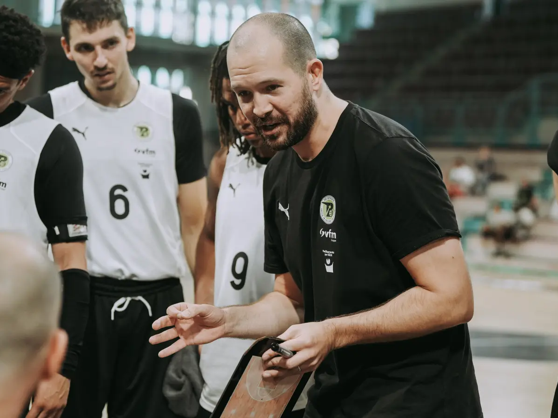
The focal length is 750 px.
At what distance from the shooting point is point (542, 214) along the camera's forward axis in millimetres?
14419

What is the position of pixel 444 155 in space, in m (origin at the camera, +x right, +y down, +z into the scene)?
(3.96, -1.28, 17.76)

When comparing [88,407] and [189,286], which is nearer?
[88,407]

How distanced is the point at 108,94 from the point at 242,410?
1.80 m

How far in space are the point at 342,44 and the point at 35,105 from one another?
21.7 meters

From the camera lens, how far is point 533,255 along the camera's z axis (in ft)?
45.9

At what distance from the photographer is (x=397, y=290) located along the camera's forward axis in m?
2.09

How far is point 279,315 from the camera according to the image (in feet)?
7.93

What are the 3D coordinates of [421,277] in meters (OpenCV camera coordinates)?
(0.38, 0.18, 1.98)

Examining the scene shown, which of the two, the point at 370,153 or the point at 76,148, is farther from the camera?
the point at 76,148

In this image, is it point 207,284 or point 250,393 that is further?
point 207,284

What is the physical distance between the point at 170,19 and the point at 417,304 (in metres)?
17.6

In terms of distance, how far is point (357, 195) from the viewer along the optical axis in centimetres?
210

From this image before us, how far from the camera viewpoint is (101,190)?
3161 mm

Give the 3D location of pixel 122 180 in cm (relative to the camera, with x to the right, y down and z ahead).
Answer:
(-66, -12, 319)

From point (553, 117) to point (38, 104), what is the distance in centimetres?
1438

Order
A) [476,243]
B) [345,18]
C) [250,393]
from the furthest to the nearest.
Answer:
1. [345,18]
2. [476,243]
3. [250,393]

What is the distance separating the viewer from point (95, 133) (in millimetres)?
3227

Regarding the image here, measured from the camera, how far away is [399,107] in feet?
59.8

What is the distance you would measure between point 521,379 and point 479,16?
61.7ft

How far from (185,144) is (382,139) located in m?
1.47

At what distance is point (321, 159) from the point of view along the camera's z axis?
2.18 meters

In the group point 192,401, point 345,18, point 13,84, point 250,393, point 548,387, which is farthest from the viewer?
point 345,18
